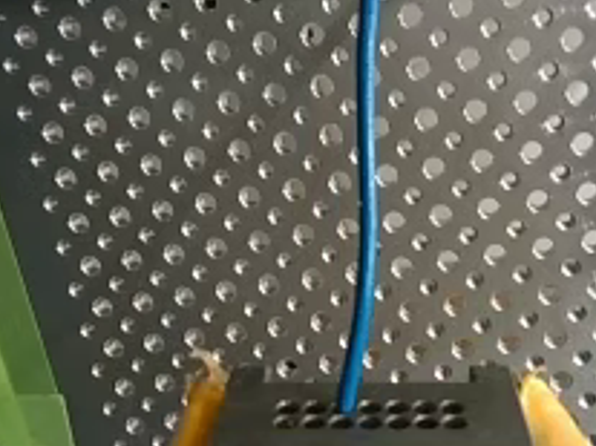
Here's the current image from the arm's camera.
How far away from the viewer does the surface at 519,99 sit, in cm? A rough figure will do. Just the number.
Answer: 34
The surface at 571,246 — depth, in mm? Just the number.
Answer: 352
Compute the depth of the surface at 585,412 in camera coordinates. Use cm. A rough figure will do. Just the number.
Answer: 37
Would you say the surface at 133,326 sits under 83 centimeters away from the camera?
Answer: yes
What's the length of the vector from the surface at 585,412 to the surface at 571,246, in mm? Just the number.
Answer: 76
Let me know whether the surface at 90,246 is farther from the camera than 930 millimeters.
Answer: no
